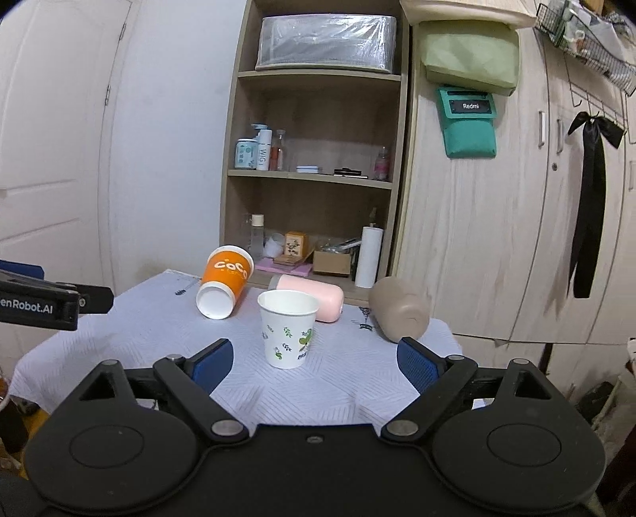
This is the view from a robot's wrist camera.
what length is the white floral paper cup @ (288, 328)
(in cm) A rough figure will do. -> Approximately 10 cm
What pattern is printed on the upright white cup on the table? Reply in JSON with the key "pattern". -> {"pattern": "small green leaves"}
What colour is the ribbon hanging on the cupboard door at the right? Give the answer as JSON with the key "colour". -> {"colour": "black"}
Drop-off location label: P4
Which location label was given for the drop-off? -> P4
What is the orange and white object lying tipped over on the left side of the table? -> It is a paper cup with white lettering on its side.
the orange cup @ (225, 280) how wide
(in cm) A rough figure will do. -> Approximately 7 cm
